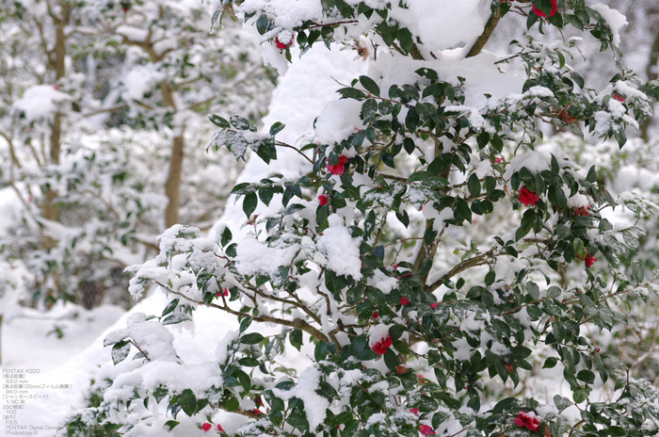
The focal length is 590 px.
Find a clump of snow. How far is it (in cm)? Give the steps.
Location: (341, 249)
Opposite edges: (328, 218), (356, 280)
Size in the image = sqrt((356 - 328)**2 + (280 - 218)**2) = 68 px
True size ~ 18.7 cm
Depth = focal length * true size / size in the image = 590 * 18.7 / 68 = 162.2 cm
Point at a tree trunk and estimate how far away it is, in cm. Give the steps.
Location: (56, 121)
Opposite edges: (49, 246), (62, 5)
Size in the image = sqrt((62 - 49)**2 + (246 - 5)**2) = 241 px
True size ~ 179.8 cm
Depth = focal length * true size / size in the image = 590 * 179.8 / 241 = 440.2 cm
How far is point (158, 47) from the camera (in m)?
4.004
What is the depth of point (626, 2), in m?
5.545
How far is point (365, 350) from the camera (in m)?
1.693
